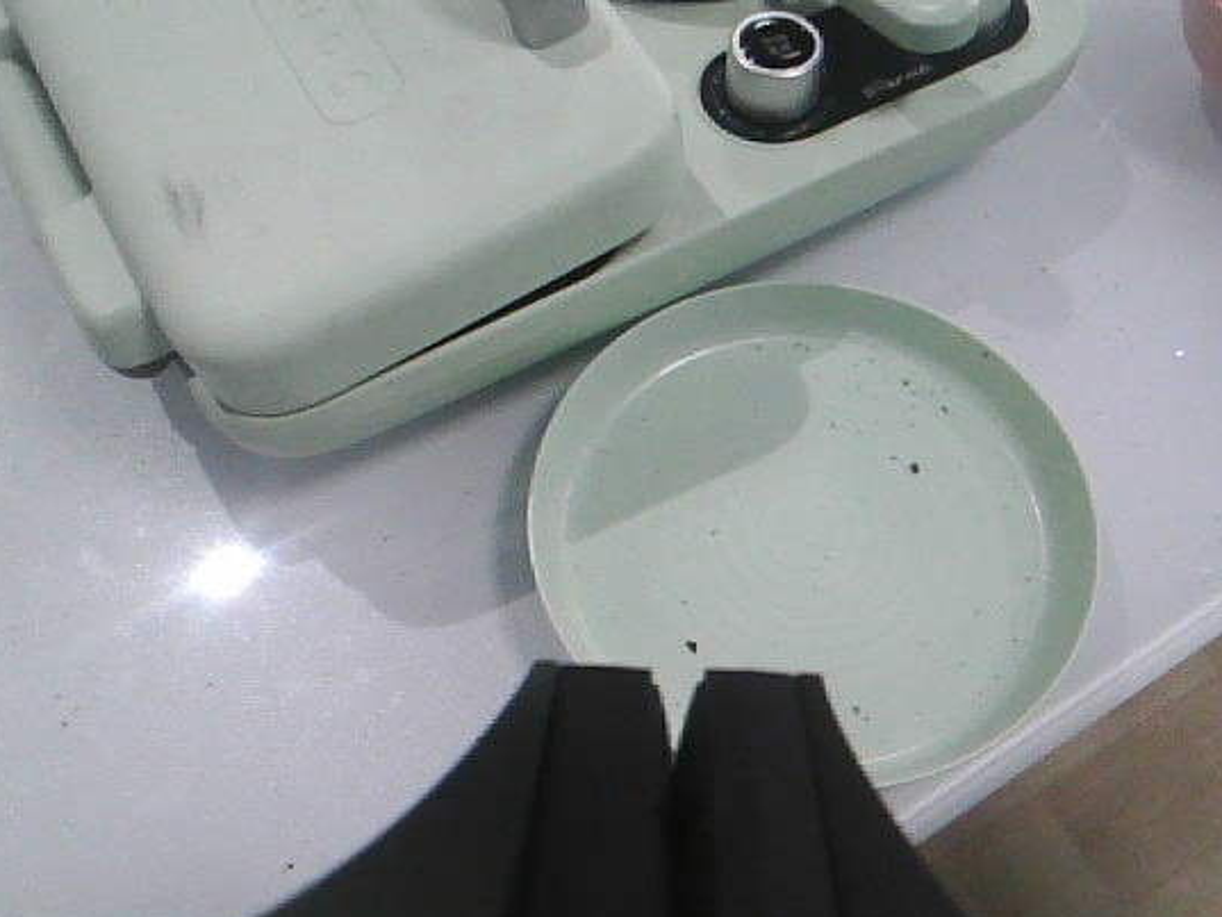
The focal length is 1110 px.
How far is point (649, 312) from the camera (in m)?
0.40
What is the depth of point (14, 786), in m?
0.34
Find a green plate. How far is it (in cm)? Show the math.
Pixel: (793, 476)
Edge pixels: (544, 441), (1090, 601)
Apparent size = √((1090 - 544)² + (601 - 441)²) = 569 px
Actual size ≈ 18.4 cm
Distance = focal length × actual size / apparent size = 1110 × 18.4 / 569 = 35.9 cm
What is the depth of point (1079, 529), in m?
0.37
